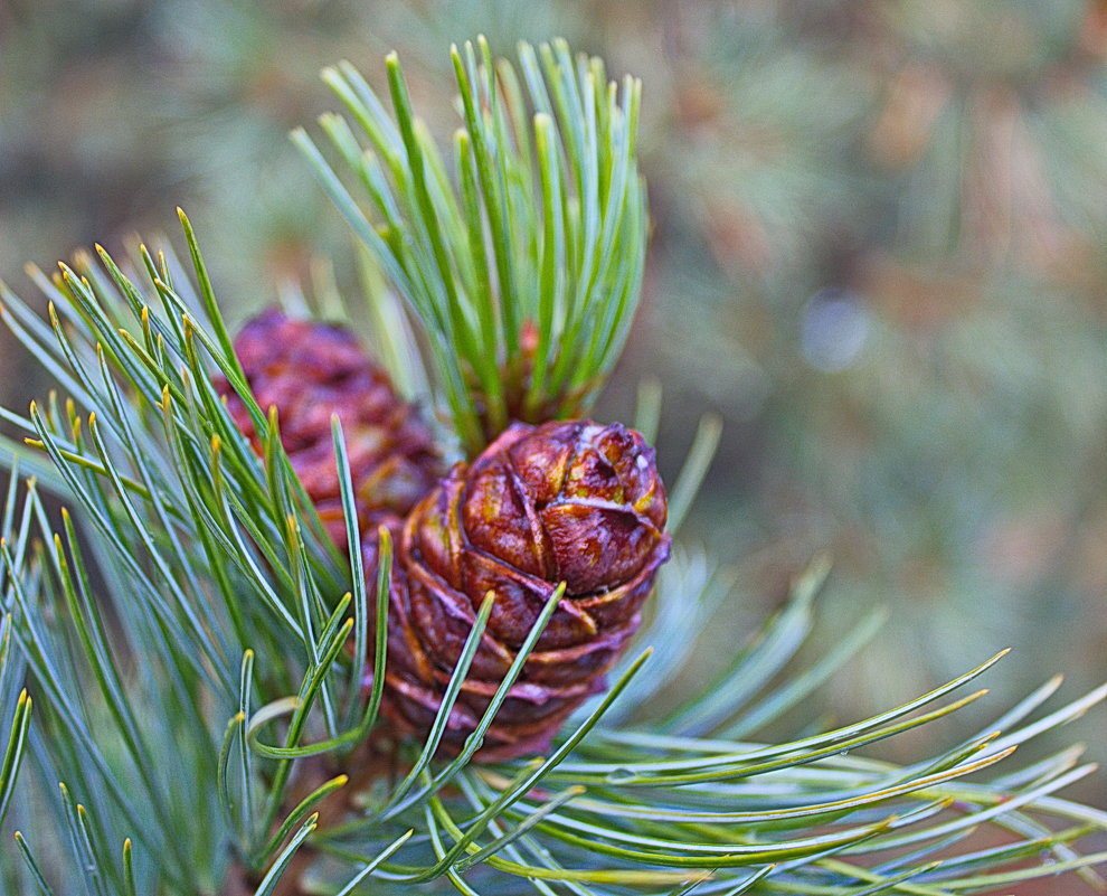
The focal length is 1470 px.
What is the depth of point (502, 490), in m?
0.195
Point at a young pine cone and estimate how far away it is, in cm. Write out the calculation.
Location: (524, 558)
Opposite edges: (424, 733), (618, 424)
Size in pixels = √((618 - 424)² + (733 - 424)²) = 365 px
Actual size ≈ 4.8 cm
Depth = focal length · actual size / size in pixels = 1470 · 4.8 / 365 = 19.3 cm
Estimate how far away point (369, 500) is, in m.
0.216
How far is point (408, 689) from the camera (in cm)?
19.9
